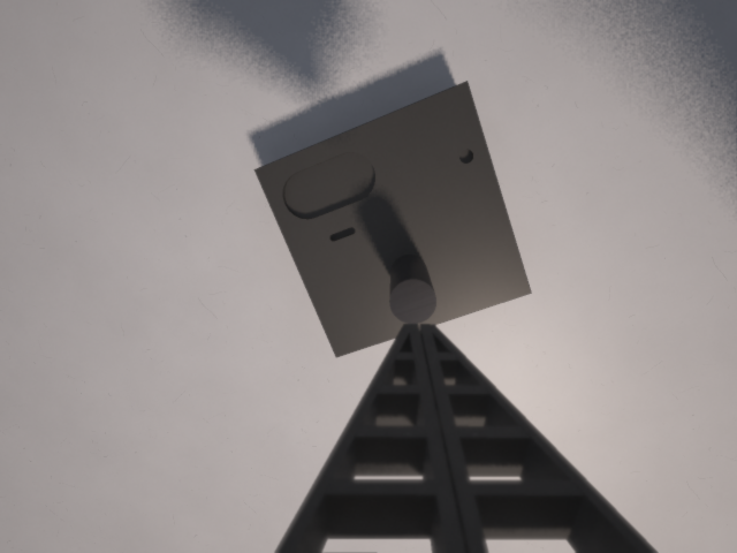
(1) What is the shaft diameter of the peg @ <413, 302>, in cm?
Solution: 2.2 centimeters.
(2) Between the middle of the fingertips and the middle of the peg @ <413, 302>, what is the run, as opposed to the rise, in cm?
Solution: 0.7 centimeters.
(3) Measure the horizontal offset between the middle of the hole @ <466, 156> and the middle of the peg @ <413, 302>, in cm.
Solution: 7.2 centimeters.
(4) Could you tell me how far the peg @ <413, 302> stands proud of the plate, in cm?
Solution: 5.4 centimeters.
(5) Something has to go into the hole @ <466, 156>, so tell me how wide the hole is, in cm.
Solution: 0.8 centimeters.
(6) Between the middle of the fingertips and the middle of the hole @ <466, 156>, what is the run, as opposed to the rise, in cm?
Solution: 6.6 centimeters.
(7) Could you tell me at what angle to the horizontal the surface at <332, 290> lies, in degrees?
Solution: 0 degrees.
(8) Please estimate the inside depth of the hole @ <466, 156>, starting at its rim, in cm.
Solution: 0.5 centimeters.
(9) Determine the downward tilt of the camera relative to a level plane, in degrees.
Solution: 75 degrees.
